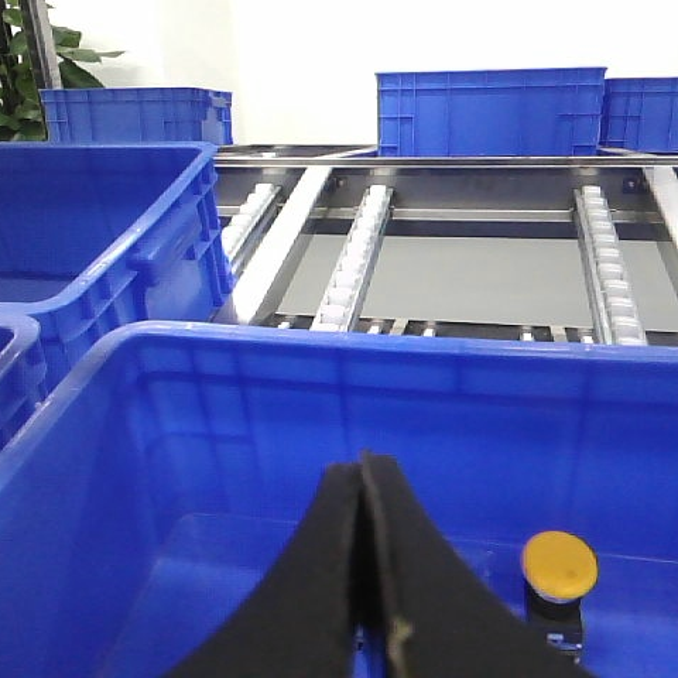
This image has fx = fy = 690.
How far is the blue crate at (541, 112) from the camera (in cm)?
133.0
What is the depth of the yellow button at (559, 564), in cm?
39.0
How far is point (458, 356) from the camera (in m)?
0.391
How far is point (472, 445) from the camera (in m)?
0.426
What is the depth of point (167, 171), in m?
0.727
